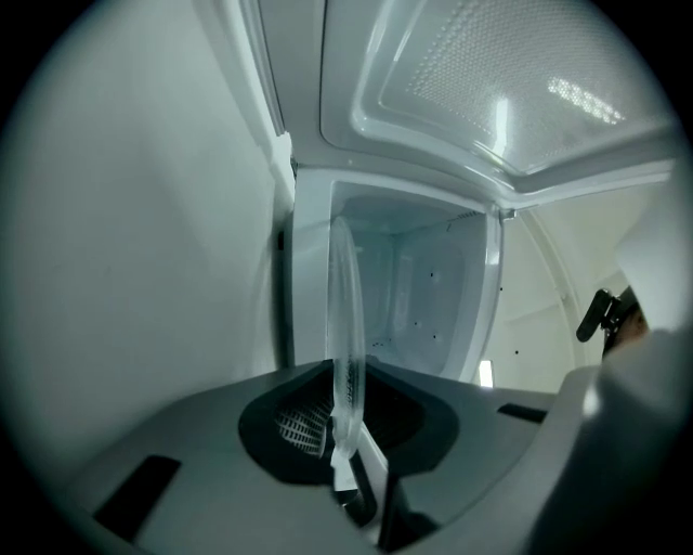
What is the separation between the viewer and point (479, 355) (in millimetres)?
165

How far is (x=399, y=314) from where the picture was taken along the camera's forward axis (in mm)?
384

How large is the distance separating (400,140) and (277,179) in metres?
0.103

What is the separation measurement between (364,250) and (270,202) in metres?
0.288

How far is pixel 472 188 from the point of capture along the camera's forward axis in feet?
0.366

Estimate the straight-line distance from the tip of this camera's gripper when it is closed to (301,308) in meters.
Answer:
0.055

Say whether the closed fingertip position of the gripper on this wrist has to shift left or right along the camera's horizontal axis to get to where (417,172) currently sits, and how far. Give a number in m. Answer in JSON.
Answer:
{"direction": "right", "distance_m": 0.046}

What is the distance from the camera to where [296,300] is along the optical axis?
0.123 meters

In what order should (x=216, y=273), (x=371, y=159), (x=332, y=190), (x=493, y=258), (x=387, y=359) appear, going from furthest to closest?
(x=387, y=359)
(x=493, y=258)
(x=332, y=190)
(x=371, y=159)
(x=216, y=273)

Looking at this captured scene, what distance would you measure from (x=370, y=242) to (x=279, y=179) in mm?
280

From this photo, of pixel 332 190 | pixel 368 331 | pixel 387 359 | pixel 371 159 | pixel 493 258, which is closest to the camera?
pixel 371 159

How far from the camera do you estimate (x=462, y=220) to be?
0.180 meters

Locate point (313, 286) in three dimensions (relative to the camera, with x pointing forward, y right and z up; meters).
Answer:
(0.124, -0.026, -0.007)

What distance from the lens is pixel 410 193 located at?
130mm

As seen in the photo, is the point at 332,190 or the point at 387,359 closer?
the point at 332,190

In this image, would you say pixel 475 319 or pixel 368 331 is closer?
pixel 475 319

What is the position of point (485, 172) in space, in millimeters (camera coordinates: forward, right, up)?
(87, 102, 78)

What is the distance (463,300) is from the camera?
18.0 cm

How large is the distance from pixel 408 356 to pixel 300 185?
35.5cm

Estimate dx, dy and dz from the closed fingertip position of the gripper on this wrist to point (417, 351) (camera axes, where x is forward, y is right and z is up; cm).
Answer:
(18.7, 13.2, -9.4)

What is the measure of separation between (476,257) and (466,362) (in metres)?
0.130

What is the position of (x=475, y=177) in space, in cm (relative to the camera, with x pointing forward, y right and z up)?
(9.4, 9.8, 7.7)

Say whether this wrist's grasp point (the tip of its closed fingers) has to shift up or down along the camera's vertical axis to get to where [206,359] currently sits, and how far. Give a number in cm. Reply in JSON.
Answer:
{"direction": "up", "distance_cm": 2.0}

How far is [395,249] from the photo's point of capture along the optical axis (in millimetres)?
385

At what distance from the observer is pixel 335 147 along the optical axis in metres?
0.087

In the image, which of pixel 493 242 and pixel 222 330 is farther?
pixel 493 242

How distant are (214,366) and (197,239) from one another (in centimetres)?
5.4
